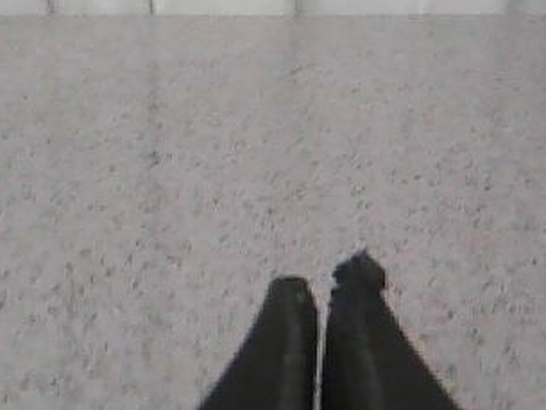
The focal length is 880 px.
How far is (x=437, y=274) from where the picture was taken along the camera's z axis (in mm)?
330

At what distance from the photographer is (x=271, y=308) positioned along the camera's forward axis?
104 millimetres

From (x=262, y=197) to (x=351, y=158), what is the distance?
0.185 ft

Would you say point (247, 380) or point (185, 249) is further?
point (185, 249)

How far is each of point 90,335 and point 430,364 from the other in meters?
0.11

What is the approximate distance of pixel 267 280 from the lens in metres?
0.33

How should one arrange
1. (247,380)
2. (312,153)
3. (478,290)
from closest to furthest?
(247,380) → (478,290) → (312,153)

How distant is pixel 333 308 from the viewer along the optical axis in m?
0.10

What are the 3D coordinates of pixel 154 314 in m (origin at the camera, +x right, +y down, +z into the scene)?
(-0.040, 0.037, 0.313)

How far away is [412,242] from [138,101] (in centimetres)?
20.2

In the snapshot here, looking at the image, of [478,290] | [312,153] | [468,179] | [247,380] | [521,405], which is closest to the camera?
[247,380]

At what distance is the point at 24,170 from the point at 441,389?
13.94 inches

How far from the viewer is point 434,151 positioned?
42.5cm

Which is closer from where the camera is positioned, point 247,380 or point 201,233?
point 247,380

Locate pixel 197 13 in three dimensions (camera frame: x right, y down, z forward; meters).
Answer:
(-0.055, -0.137, 0.627)

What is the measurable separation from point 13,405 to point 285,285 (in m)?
0.19

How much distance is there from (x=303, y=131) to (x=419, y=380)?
36.4 centimetres

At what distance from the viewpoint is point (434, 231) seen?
357 mm

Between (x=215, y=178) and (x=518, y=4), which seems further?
(x=518, y=4)

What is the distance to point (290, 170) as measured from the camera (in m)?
0.41

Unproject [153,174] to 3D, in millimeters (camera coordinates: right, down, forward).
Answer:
(-55, -14, 409)

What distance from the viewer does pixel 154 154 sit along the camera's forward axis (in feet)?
1.40

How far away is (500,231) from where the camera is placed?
356mm
